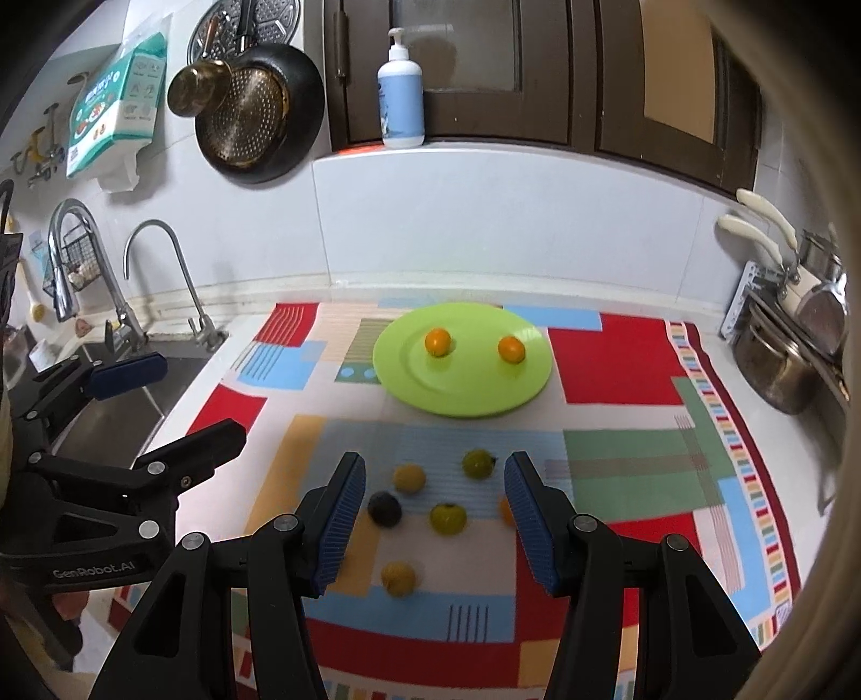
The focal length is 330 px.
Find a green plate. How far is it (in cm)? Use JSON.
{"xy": [399, 377], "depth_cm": 37.5}
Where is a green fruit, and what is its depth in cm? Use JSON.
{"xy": [448, 518], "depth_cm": 23.7}
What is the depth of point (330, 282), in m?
0.506
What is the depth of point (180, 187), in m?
0.383
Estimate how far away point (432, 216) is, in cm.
42.5
